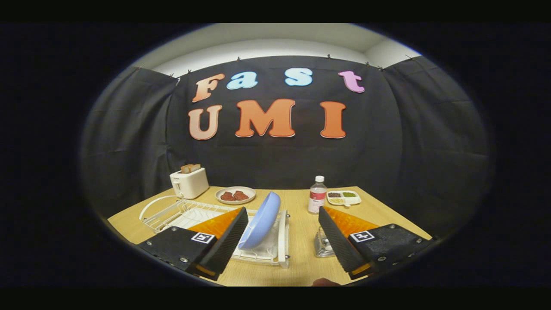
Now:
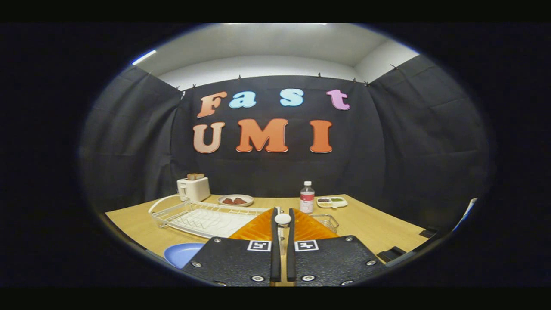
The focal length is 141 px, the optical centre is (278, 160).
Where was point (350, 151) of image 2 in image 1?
[365, 138]
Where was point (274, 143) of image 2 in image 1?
[279, 127]
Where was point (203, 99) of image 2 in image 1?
[198, 83]
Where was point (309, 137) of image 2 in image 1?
[319, 120]
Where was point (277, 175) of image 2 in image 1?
[283, 164]
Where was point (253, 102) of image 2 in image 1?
[254, 82]
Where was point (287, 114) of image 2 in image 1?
[294, 95]
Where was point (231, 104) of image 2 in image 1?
[229, 85]
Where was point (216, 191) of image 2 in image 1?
[215, 182]
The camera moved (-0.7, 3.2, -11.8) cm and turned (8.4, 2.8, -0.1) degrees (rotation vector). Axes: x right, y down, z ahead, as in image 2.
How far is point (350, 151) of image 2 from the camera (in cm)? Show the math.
In image 1: (365, 138)
Lens distortion: too large to triangulate
Depth by eye ≈ 90.0 cm
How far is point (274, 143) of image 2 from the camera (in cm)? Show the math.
In image 1: (279, 127)
Lens distortion: too large to triangulate
Depth by eye ≈ 92.1 cm
